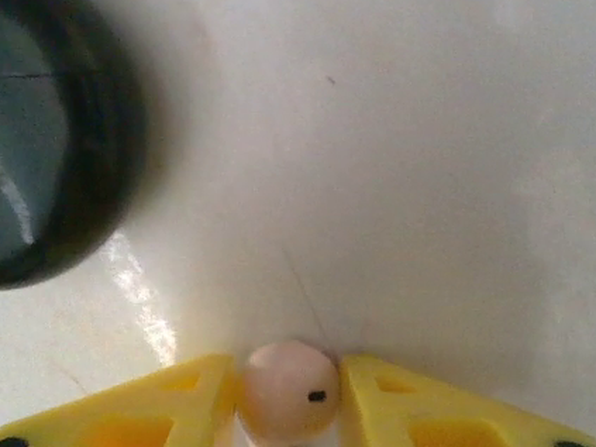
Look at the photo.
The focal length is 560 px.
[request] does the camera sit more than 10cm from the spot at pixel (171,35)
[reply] no
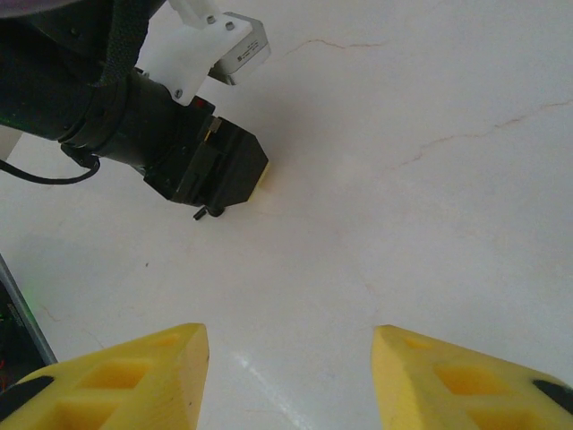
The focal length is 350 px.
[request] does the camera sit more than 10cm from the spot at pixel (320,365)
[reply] yes
